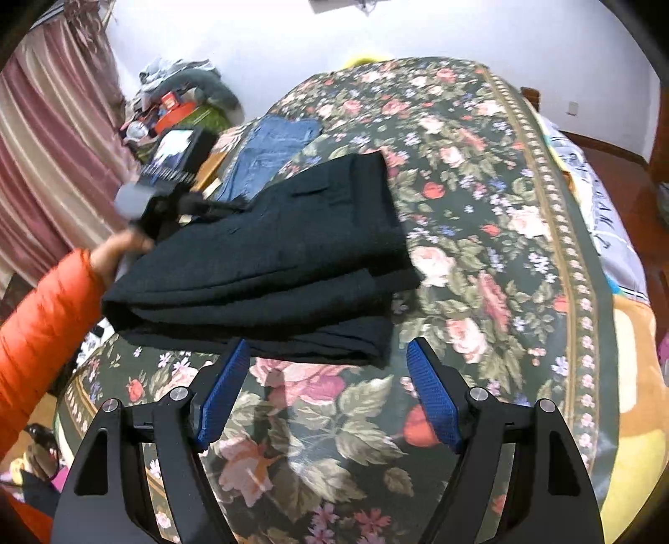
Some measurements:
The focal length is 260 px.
Question: What's the depth of the point at (266,162) in this frame? Report lengths in centimetres.
Answer: The point at (266,162) sits about 53 centimeters away.

Question: Locate the floral bedspread and estimate the distance from the camera (centimetres). Not visible? Then just say 'can't see it'.
Answer: (481,201), 28 centimeters

Question: From where the camera stands, is the point at (413,443) or the point at (455,324) closer?
Answer: The point at (413,443), it seems.

